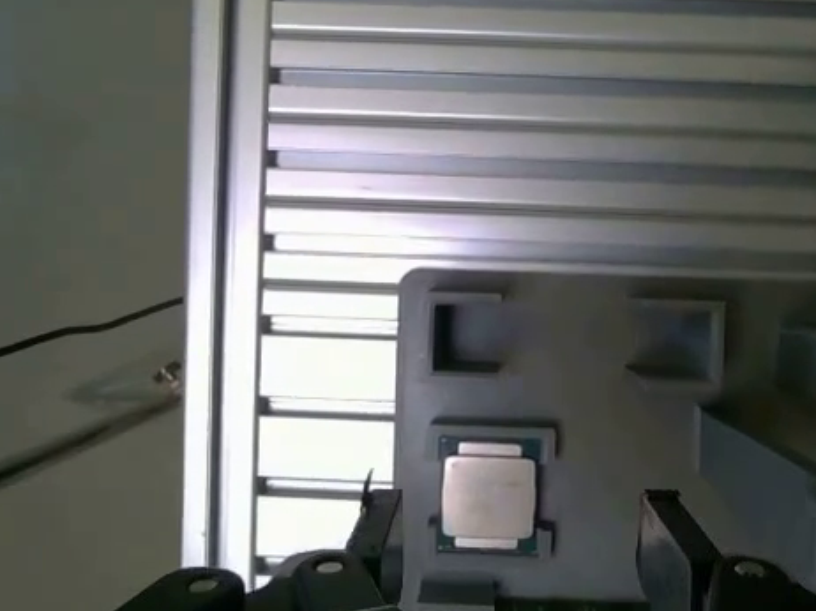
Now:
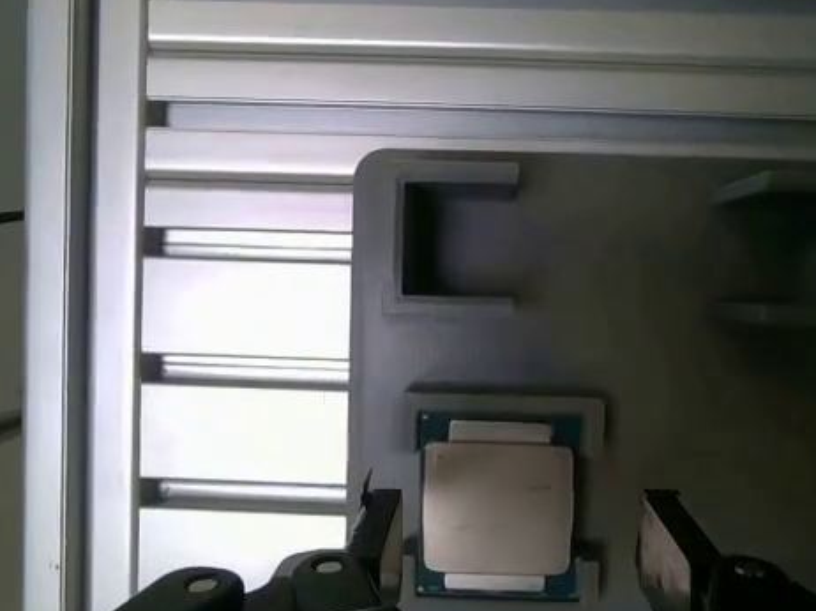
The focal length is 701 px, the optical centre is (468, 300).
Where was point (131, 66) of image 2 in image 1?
[254, 211]
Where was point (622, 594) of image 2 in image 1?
[568, 552]
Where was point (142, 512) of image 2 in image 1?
[259, 498]
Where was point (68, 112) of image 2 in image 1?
[213, 240]
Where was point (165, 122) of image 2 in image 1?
[275, 247]
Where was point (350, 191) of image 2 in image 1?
[396, 294]
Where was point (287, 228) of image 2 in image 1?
[354, 316]
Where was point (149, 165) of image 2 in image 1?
[265, 275]
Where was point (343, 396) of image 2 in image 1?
[391, 425]
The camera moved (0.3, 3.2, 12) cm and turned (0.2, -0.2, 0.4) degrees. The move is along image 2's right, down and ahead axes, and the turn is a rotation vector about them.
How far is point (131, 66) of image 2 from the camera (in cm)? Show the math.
In image 1: (254, 211)
Lens distortion: small
Without the rotation = (254, 211) rotated by (-0.2, 0.2, -0.4) degrees = (256, 215)
Disparity in y = 215 − 66 = 149 px
Pixels from centre = 215 − 300 = -85 px
Depth = (focal length × move down − pixels from centre × move ahead) ÷ disparity = (701 × 3.2 − (-85) × 12) ÷ 149 = (2243.2 − (-1020)) ÷ 149 = 3263.2 ÷ 149 = 21.9 cm
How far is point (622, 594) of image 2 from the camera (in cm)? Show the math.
In image 1: (568, 552)
Lens distortion: small
Without the rotation = (568, 552) rotated by (-0.2, 0.2, -0.4) degrees = (572, 554)
Disparity in x = 572 − 622 = -50 px
Pixels from centre = 572 − 468 = 104 px
Depth = (focal length × move right − pixels from centre × move ahead) ÷ disparity = (701 × 0.3 − 104 × 12) ÷ (-50) = (210.3 − 1248) ÷ (-50) = -1037.7 ÷ (-50) = 20.8 cm
